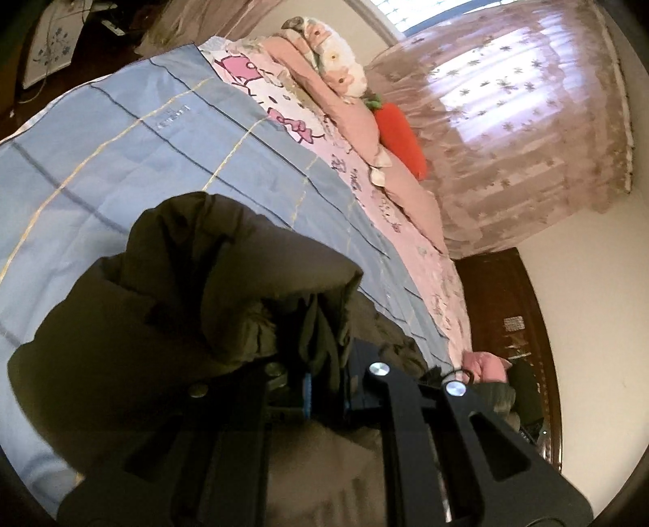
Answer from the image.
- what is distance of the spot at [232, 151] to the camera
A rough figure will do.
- 15 inches
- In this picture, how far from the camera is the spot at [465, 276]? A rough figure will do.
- 67 inches
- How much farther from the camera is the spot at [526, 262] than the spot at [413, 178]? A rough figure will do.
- 14 inches
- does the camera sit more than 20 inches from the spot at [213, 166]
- No
